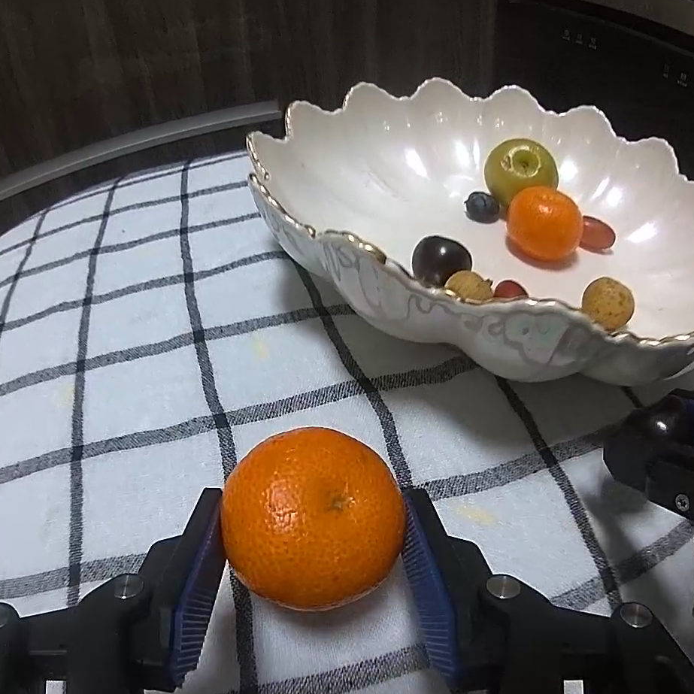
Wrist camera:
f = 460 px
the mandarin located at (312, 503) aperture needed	4.2cm
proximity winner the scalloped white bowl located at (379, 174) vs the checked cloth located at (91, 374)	the checked cloth
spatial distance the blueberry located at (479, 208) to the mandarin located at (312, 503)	22.7cm
